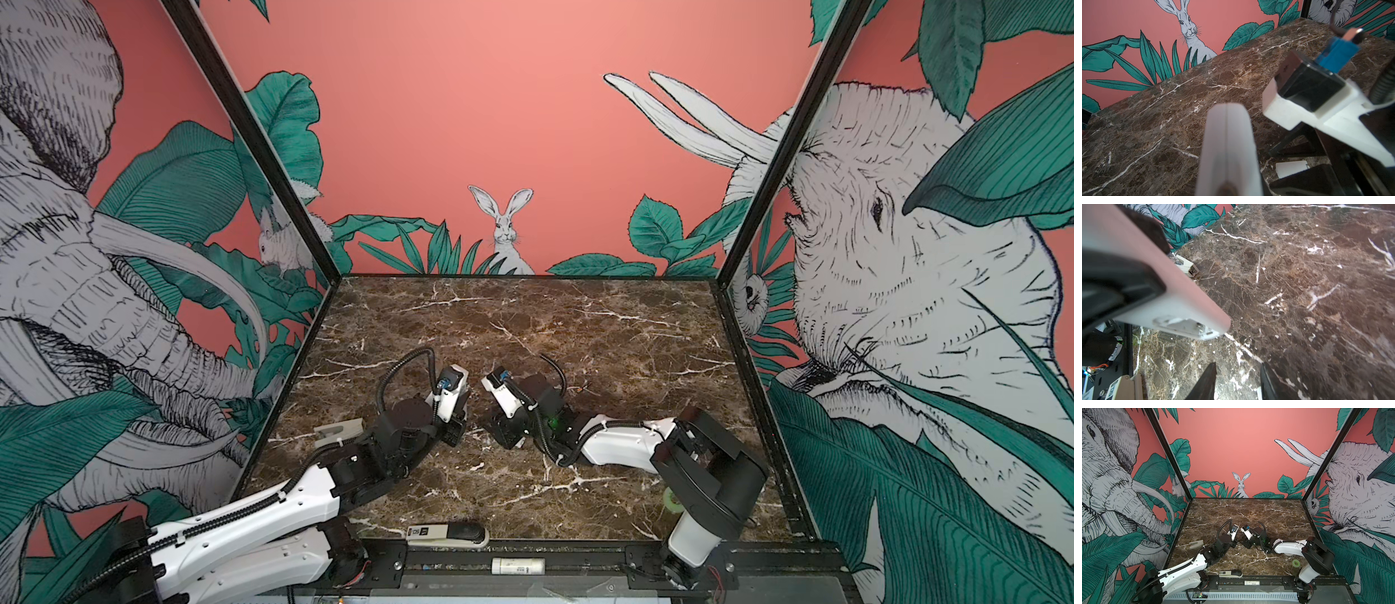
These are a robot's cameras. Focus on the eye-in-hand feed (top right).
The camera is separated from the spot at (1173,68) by 20.5 in.
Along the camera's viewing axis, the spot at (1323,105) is 2.9 in out.
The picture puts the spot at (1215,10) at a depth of 18.4 in.
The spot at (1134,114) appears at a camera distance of 15.5 in.
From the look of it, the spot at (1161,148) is 11.9 in from the camera.
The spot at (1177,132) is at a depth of 12.7 in.
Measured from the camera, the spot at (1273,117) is 3.1 in away.
